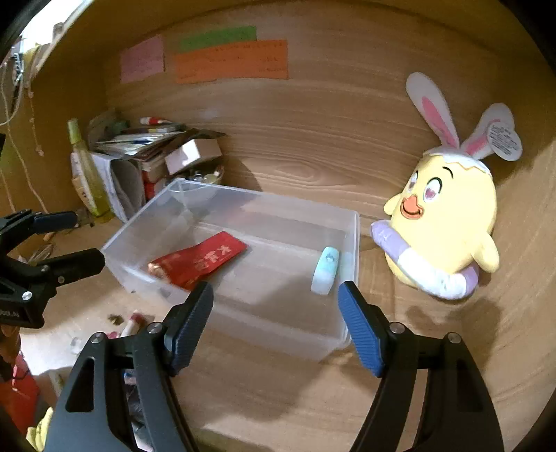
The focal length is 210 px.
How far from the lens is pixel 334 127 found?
27.9 cm

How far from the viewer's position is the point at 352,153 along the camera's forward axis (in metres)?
0.294

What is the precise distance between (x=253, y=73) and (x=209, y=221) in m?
0.240

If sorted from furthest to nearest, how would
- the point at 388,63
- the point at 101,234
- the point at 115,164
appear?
1. the point at 101,234
2. the point at 115,164
3. the point at 388,63

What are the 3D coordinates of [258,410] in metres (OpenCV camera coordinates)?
(-0.014, 0.162, 0.144)

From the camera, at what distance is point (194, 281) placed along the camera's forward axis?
0.229 meters

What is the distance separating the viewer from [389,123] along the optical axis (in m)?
0.243

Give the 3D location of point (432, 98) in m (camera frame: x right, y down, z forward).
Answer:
(0.196, -0.165, 0.172)

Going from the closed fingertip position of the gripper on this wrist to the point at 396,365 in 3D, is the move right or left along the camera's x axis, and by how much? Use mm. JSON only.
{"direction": "right", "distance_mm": 39}

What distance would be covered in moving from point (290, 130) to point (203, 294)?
0.929ft

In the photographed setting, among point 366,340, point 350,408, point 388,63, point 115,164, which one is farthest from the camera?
point 115,164

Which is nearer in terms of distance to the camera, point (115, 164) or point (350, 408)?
point (350, 408)

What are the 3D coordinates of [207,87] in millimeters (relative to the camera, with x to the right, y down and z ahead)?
(-111, -241, 291)

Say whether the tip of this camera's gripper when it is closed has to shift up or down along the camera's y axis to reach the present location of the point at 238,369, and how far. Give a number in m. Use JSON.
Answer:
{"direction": "down", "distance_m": 0.097}

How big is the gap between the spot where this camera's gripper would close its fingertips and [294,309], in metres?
0.112

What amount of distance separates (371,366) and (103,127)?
56.5cm

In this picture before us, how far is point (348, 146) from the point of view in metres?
0.289

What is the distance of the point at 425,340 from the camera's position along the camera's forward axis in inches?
2.42

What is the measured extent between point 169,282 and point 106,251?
8.3 cm

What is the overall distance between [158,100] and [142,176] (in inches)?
6.57

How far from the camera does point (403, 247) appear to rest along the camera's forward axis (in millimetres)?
190

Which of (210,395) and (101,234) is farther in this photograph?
(101,234)

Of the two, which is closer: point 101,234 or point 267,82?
point 267,82

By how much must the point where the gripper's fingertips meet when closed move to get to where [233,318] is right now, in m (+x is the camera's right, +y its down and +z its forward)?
(-0.031, 0.029, 0.020)

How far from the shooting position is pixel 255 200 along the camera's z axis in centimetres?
27.1

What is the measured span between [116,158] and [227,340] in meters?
0.303

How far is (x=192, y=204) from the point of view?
0.312 m
